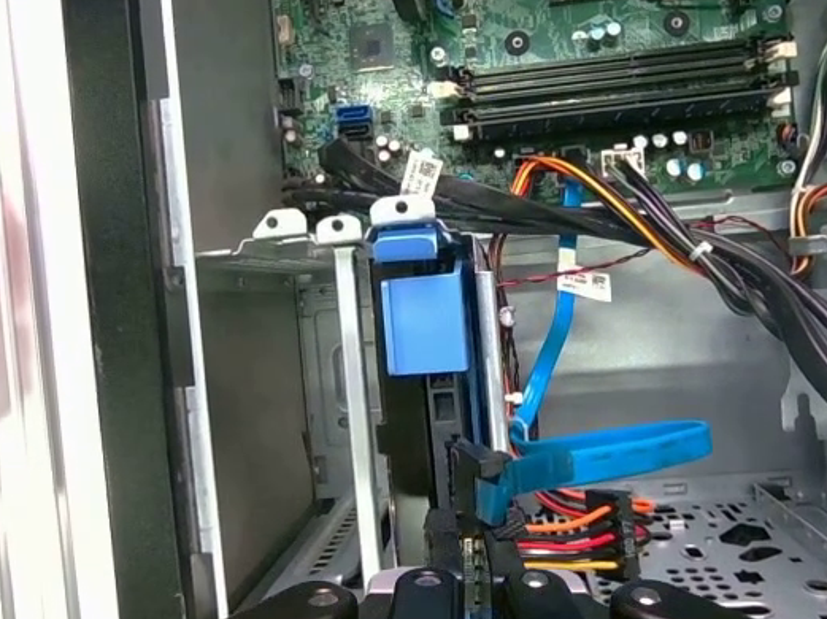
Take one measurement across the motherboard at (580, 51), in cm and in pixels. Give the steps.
Actual size ≈ 23.7 cm
Edge pixels: (278, 51), (791, 51)
Size in pixels = 791 - 278 = 513 px
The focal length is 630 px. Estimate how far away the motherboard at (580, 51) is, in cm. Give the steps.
Distance = focal length × actual size / size in pixels = 630 × 23.7 / 513 = 29.1 cm
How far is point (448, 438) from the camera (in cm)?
17.3
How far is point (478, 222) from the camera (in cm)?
24.8
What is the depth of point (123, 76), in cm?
15.9
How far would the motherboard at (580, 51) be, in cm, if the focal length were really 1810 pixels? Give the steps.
Distance = focal length × actual size / size in pixels = 1810 × 23.7 / 513 = 83.6 cm
